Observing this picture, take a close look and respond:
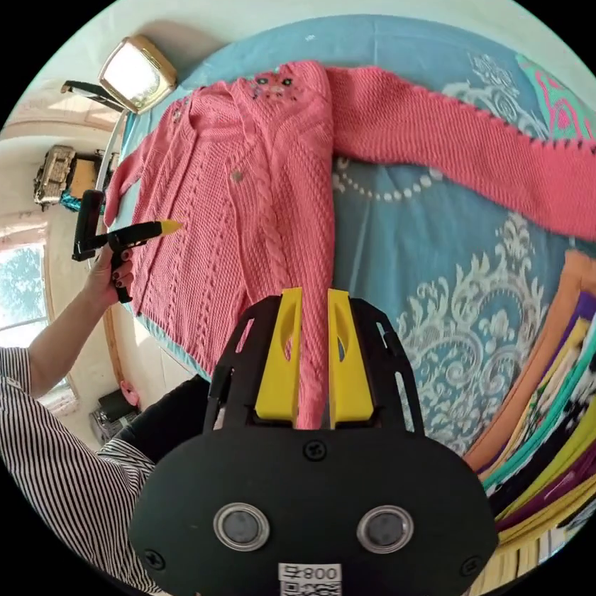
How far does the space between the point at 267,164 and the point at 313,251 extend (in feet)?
0.496

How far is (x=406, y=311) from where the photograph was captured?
22.2 centimetres

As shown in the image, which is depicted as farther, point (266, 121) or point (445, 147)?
point (266, 121)

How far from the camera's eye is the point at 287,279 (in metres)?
0.261

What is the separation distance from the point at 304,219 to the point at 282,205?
0.135 feet

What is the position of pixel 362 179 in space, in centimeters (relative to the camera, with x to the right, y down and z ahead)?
(8.1, -15.3, 22.1)

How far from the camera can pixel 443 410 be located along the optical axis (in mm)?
210

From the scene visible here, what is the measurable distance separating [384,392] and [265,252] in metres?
0.243

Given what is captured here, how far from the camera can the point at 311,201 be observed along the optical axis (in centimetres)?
22.6

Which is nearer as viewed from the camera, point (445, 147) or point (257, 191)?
point (445, 147)

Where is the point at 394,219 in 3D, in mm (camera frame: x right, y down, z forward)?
(115, -96, 213)

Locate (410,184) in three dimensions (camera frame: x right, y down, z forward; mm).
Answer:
(136, -142, 196)

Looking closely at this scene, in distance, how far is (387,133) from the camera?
0.599 ft

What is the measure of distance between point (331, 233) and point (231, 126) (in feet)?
0.974

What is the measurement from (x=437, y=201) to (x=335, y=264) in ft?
0.506

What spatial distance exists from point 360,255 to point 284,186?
0.137 m

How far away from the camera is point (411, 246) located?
8.22 inches

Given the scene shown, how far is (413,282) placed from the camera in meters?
0.214

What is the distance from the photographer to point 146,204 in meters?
0.392

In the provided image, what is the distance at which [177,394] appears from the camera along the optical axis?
1.656ft
